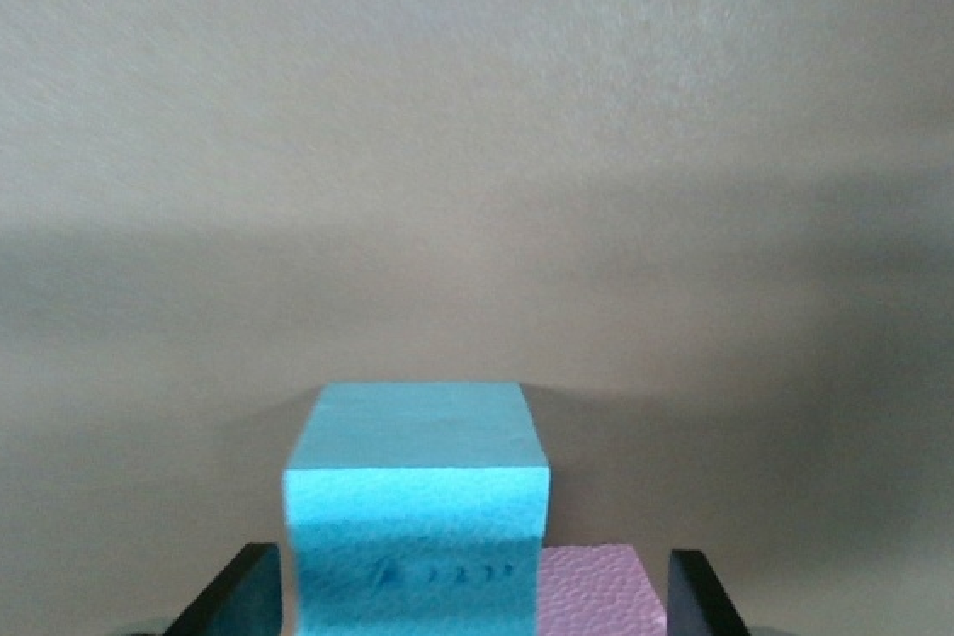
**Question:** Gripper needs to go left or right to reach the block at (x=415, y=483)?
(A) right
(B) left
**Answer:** B

